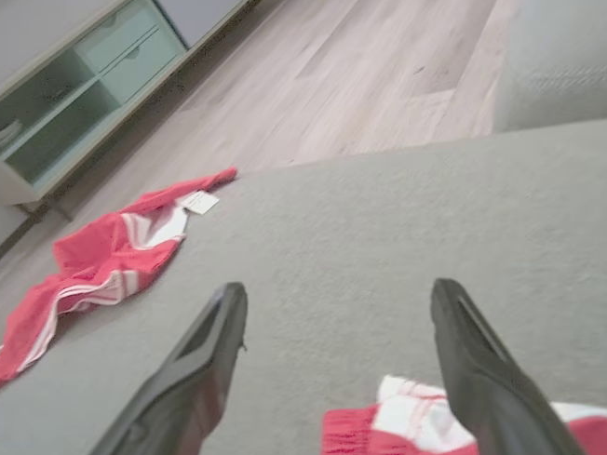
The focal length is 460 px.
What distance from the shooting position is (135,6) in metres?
2.125

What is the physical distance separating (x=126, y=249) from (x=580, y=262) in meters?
0.393

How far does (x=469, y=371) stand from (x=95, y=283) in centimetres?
41.7

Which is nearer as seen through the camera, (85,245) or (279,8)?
(85,245)

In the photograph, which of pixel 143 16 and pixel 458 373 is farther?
pixel 143 16

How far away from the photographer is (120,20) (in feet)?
6.797

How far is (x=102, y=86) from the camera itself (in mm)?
2026

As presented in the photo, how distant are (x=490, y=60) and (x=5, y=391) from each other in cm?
120.6

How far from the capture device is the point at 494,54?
1.182m

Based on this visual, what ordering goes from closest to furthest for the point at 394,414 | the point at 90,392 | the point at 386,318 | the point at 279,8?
1. the point at 394,414
2. the point at 386,318
3. the point at 90,392
4. the point at 279,8

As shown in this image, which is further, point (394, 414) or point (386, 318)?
point (386, 318)

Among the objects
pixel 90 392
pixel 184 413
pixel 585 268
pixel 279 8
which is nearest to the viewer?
pixel 184 413

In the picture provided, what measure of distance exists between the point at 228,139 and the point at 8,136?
2.948 feet

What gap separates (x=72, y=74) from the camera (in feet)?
6.720

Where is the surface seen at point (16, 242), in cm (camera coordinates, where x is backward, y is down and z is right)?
(-208.8, 6.9, -126.6)

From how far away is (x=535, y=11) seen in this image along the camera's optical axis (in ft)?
1.646

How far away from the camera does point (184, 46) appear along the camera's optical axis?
231.7cm

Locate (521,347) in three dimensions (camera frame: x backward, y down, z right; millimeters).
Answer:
(-194, 53, 96)

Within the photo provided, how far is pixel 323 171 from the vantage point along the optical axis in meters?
0.432

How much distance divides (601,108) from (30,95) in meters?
2.149

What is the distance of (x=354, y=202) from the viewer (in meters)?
0.355

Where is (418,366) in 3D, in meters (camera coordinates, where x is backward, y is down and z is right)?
(-0.214, 0.067, 0.055)

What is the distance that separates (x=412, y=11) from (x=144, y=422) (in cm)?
185.3
